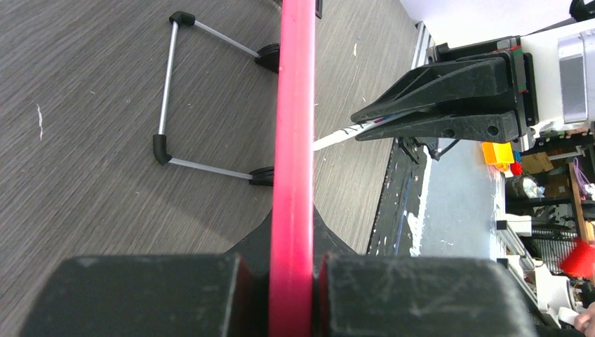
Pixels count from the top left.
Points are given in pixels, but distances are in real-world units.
pixel (189, 81) / pixel (27, 130) distance: 5.3 inches
true distance pixel (429, 97) to pixel (486, 241): 27.6 inches
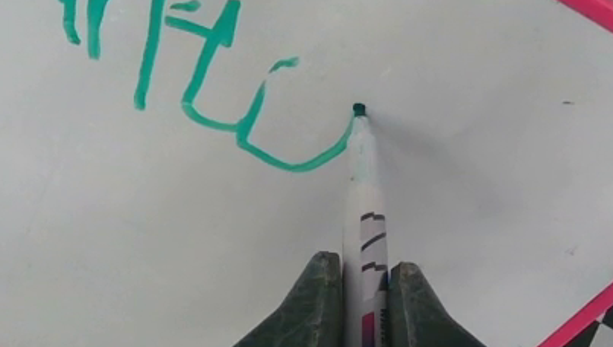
pixel (311, 273) / pixel (476, 8) distance: 3.2 inches
true distance pixel (304, 140) to pixel (577, 194): 3.2 inches
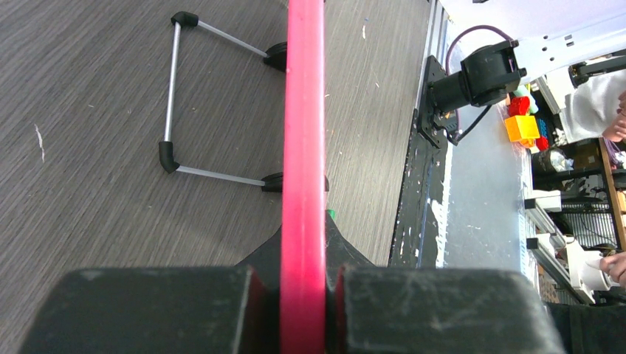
pixel (29, 179) / pixel (438, 22) distance: 30.9 inches
true distance pixel (365, 273) to pixel (427, 59): 27.3 inches
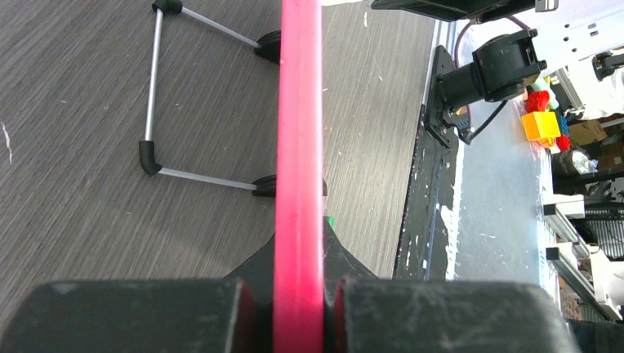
pixel (95, 117) / pixel (20, 35) distance: 2.6 inches
true distance pixel (586, 234) to pixel (431, 225): 159.8 inches
